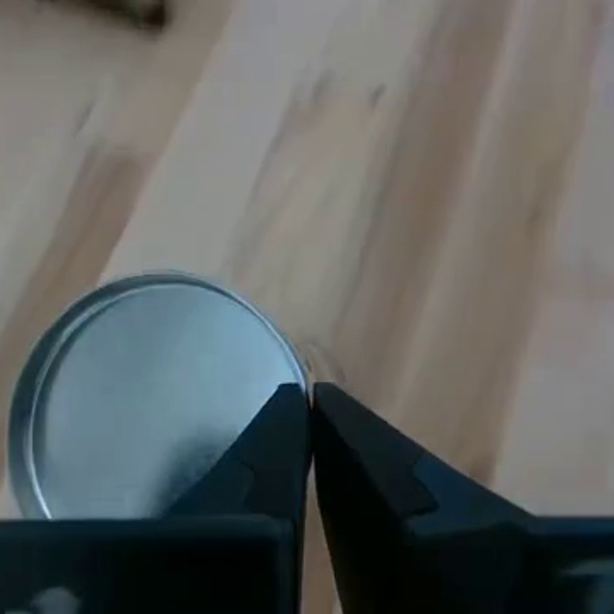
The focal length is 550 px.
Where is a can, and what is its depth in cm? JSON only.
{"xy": [161, 360], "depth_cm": 11.7}
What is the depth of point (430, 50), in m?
0.270
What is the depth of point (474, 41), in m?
0.272
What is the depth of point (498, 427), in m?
0.222
